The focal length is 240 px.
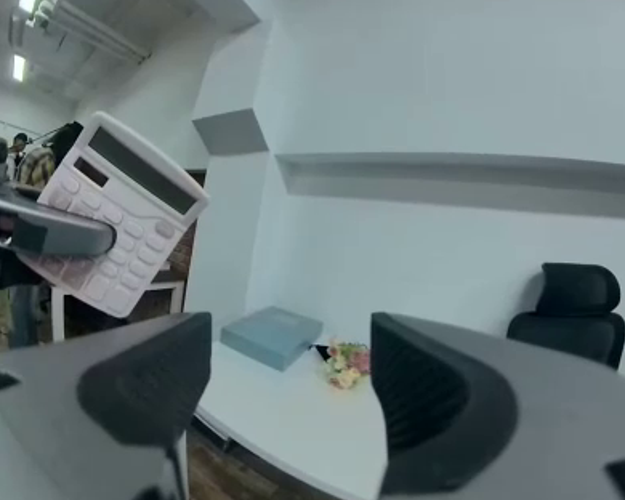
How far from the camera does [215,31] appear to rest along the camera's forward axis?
1306 millimetres

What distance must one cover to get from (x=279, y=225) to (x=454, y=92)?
0.90 meters

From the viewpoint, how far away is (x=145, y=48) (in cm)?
173.4

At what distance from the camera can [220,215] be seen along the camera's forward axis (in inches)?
42.57

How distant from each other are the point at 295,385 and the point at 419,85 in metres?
1.06

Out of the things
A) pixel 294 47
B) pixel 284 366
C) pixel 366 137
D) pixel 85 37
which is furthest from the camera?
pixel 85 37

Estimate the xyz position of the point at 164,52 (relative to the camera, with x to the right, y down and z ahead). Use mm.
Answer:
(-1490, -1944, 1628)

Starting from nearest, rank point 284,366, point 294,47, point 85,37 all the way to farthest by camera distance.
point 284,366 → point 294,47 → point 85,37

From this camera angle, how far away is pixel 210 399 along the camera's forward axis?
0.51m

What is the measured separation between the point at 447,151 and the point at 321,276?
69.0cm

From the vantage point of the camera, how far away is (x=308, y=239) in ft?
3.59

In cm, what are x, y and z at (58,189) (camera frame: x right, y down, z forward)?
(-16.0, -2.9, 10.2)

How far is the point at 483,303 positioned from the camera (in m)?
0.82

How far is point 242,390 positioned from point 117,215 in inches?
23.00

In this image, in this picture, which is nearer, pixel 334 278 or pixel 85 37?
pixel 334 278

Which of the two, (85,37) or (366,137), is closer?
(366,137)

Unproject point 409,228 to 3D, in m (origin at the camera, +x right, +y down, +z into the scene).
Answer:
(0.377, -0.075, 0.923)

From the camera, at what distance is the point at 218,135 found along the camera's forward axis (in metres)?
0.99

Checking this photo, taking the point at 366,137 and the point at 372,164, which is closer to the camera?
the point at 366,137

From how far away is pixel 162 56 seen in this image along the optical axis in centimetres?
163.6

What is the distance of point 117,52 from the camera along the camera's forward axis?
5.156 feet

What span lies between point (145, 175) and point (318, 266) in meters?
0.96

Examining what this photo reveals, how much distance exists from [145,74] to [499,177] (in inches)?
122.24
